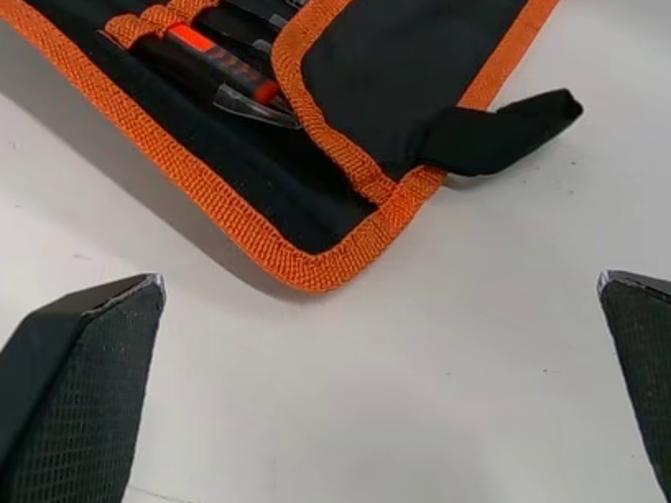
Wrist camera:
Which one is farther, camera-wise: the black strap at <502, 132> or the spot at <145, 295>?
The black strap at <502, 132>
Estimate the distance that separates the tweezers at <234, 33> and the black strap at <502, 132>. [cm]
8.2 cm
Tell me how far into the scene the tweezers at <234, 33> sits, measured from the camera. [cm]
18.7 cm
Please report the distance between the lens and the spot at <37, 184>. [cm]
17.0 cm
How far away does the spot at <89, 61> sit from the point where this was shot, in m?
0.159 m
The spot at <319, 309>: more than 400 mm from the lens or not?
No
